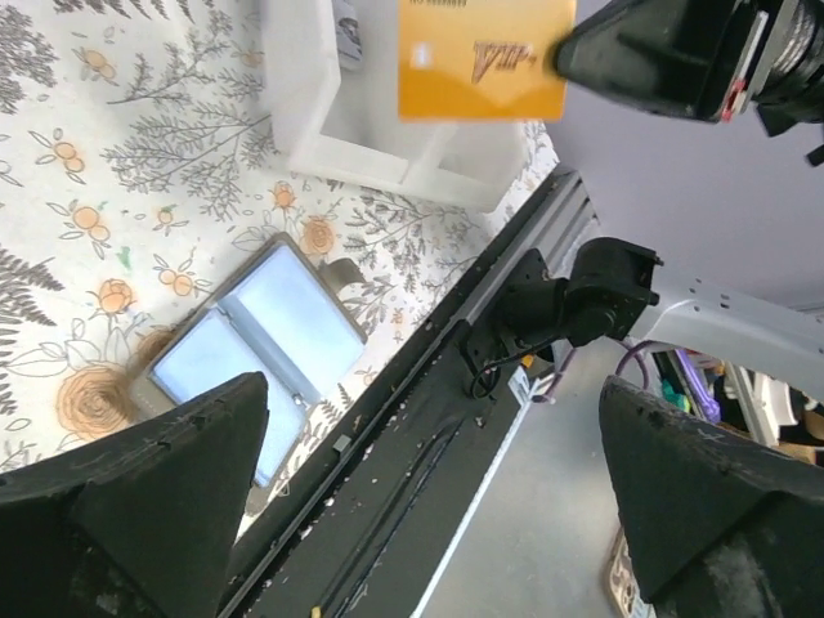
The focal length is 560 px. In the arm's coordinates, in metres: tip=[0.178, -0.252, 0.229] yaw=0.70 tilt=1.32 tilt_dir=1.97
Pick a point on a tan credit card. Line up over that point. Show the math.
Tan credit card: at (477, 44)
Going straight down, the gripper lands at: (113, 432)
Offset right in the picture ~ 0.046 m
Offset up in the picture ~ 0.156 m
Picture right, in the arm's axes = (cos(yaw), sin(yaw)) = (cos(0.70), sin(0.70)) = (0.765, 0.644)
Picture up, in the arm's axes = (-sin(yaw), cos(yaw)) = (-0.644, 0.765)
Move = offset right * picture right + offset up * picture up = 0.046 * (0.765, 0.644) + 0.156 * (-0.644, 0.765) = (-0.065, 0.149) m
Target = tip + move = (0.178, -0.252) + (-0.065, 0.149) = (0.113, -0.103) m
Length of the move = sqrt((-0.065)**2 + 0.149**2) = 0.163 m
Lined up already (within 0.02 m)? 0.163 >= 0.02, so no
